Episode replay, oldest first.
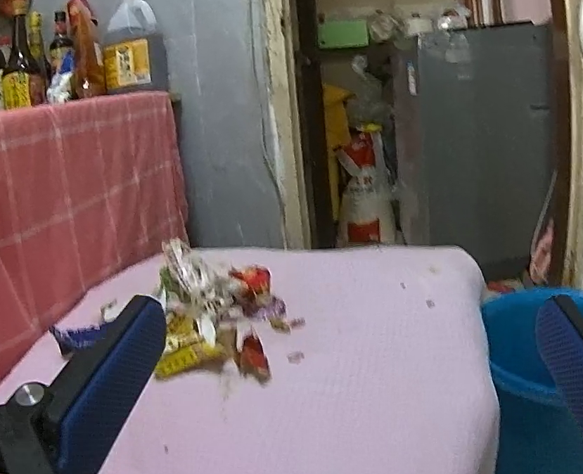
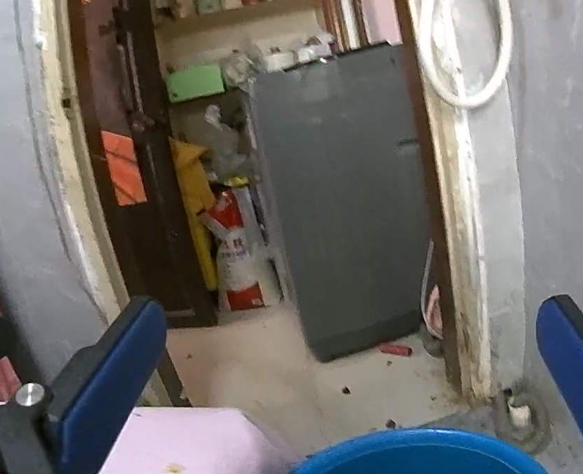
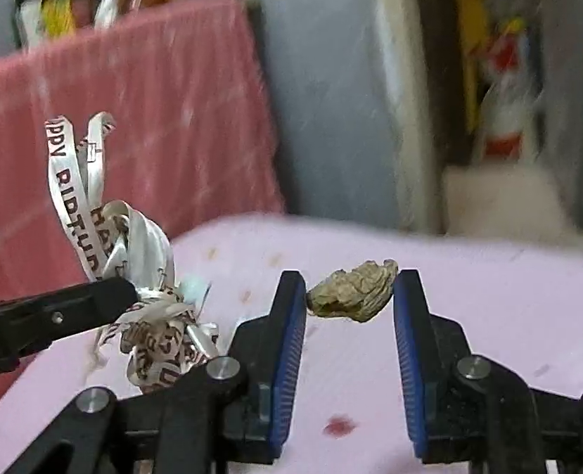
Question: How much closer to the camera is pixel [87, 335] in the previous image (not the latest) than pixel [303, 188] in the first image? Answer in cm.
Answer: 20.9 centimeters.

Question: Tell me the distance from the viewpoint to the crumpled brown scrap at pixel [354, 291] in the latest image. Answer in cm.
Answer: 11.8 centimeters.

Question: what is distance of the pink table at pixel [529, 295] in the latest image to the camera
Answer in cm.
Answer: 26.9 centimeters.

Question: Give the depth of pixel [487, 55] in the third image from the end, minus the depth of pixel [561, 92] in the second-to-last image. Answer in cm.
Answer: 56.4 centimeters.

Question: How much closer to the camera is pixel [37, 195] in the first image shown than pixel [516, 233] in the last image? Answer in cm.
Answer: 64.9 centimeters.

